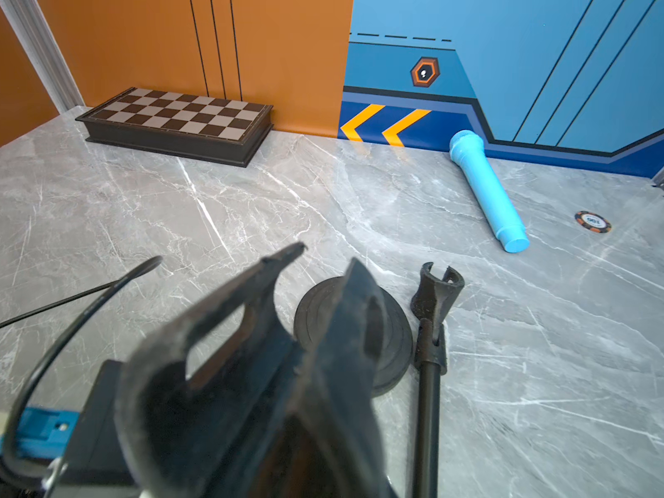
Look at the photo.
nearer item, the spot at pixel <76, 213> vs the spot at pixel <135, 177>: the spot at pixel <76, 213>
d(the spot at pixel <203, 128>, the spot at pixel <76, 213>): 22 cm
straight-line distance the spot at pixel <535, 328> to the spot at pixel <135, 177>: 55 cm
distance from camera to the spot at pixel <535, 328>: 31 cm
